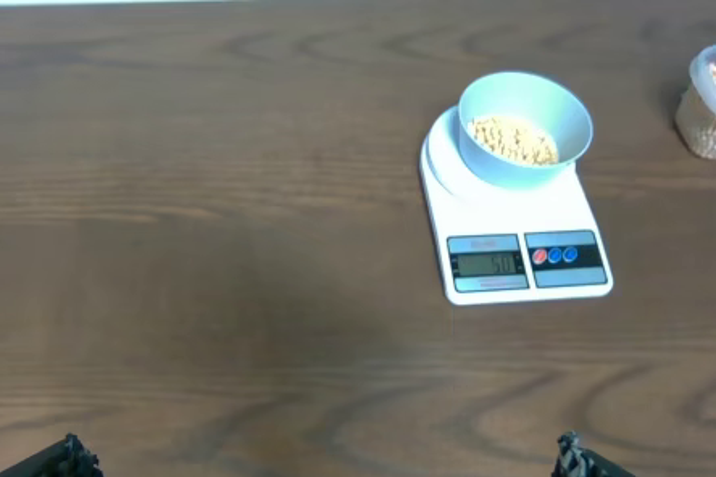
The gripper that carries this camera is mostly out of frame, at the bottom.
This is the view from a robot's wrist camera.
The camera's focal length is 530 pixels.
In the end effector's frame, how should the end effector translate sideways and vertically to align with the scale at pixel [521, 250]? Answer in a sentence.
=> Move the gripper 174 millimeters to the right and 106 millimeters down.
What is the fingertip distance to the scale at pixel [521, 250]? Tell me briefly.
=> About 426 millimeters straight-line.
